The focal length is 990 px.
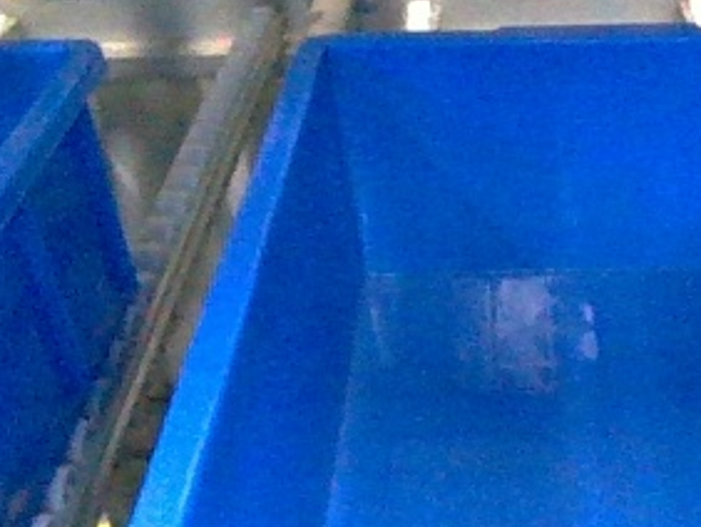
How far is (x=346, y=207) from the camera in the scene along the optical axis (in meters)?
0.68

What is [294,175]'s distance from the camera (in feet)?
1.88

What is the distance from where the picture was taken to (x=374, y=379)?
64.3cm

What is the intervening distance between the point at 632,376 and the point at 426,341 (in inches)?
5.51

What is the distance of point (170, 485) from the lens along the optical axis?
34.5 cm

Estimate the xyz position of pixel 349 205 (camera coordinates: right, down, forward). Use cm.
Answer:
(0.1, -3.9, 69.4)

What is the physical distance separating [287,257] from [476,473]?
0.537 feet

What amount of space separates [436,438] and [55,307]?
8.90 inches

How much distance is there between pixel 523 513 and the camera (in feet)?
1.74

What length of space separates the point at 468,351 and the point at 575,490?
141mm

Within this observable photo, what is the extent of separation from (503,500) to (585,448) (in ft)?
0.21

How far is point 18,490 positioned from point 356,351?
0.773ft

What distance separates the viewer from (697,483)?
53.1 cm

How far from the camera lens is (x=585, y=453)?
1.842ft

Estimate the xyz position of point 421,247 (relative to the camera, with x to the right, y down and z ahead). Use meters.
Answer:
(0.052, -0.011, 0.719)

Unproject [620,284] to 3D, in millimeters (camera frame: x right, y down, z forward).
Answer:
(193, 15, 693)

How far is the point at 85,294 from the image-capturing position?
61.7 cm

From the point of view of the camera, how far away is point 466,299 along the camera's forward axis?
70.1cm
